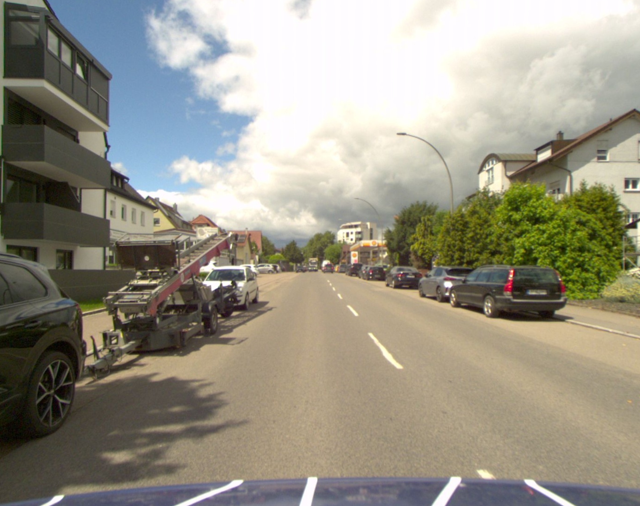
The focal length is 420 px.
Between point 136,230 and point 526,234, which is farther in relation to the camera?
point 136,230

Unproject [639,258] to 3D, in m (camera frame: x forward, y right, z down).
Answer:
(24.63, 18.38, 0.34)

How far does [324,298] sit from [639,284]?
11.5 metres

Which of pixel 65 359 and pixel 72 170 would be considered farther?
pixel 72 170

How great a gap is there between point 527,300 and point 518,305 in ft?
0.98

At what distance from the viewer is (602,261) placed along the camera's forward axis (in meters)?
16.5

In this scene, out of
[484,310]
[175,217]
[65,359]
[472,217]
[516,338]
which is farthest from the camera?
[175,217]

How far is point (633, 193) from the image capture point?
34.2 meters

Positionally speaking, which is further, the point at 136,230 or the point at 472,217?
the point at 136,230

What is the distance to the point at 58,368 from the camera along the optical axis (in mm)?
4163

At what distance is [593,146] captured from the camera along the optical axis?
34.3m

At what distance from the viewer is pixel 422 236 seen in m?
36.9

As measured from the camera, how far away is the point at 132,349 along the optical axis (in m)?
7.01

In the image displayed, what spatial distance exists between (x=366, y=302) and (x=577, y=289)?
7741 millimetres

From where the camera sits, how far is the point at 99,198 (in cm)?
2224

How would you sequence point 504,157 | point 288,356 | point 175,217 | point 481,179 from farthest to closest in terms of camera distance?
1. point 175,217
2. point 481,179
3. point 504,157
4. point 288,356

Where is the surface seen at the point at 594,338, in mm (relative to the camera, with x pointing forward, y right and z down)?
(9309, 6013, 1894)

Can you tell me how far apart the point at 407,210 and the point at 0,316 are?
39.8 m

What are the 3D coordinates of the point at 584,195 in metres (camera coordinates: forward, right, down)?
(28.16, 17.36, -3.75)

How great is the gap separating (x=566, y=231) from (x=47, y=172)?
2026cm

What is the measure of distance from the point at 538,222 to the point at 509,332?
8.92m

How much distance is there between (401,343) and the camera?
855 centimetres

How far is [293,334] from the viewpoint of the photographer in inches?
390
